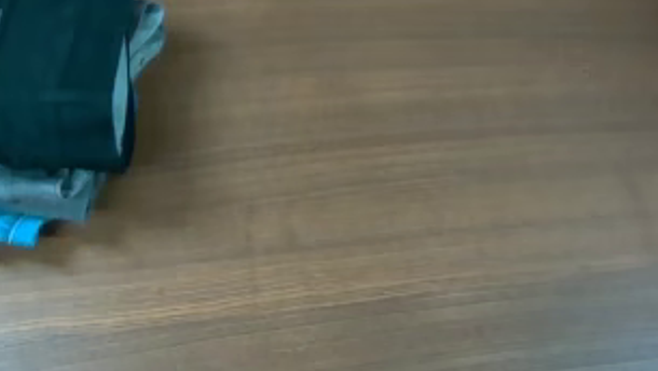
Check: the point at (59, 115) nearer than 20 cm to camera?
No.
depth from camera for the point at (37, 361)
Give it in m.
~0.515 m.
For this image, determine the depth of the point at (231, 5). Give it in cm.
~73.5 cm.
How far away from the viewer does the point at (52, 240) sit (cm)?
~56.8 cm.
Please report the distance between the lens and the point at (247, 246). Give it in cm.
~58.9 cm.
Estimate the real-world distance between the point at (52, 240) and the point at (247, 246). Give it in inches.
~6.2 in.
